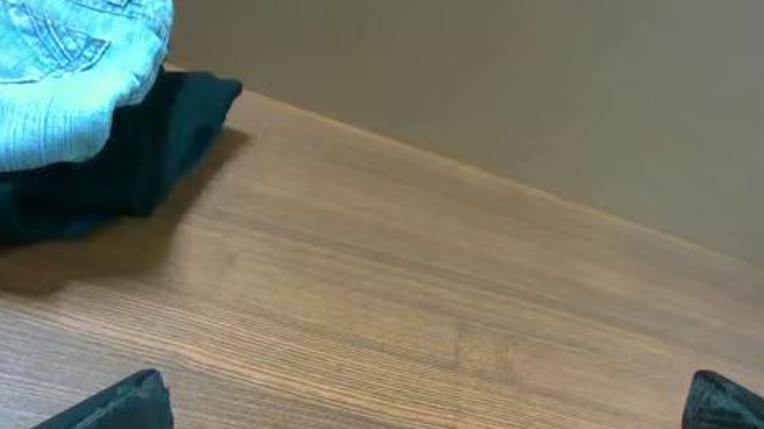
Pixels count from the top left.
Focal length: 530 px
How far do the arm's fingertips sit from the blue fabric located at (x=40, y=30)?
39.5 cm

Left or right: where is the black garment located at (x=50, y=202) relative to the jaws?
left

What's the camera's distance to the black garment located at (x=50, y=202)?
28.3 cm

